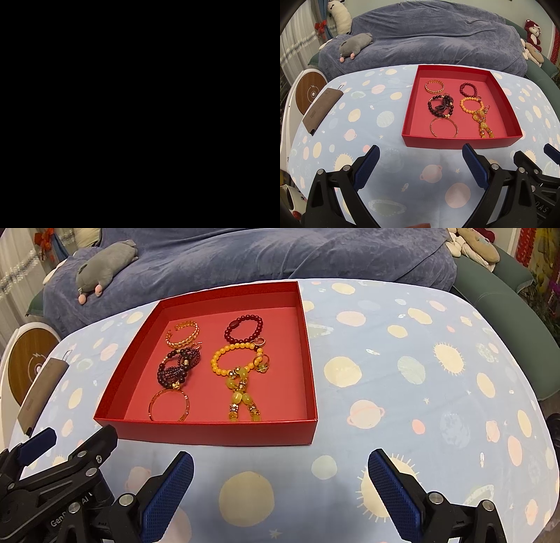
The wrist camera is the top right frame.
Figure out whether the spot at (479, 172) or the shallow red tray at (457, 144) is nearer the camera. The spot at (479, 172)
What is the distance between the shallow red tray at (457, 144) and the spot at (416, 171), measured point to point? Around 8.7 cm
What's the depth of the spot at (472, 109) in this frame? Around 25.4 cm
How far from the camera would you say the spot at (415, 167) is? Around 18.2 cm
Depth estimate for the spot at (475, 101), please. Around 26.9 cm
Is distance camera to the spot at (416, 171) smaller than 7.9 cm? No
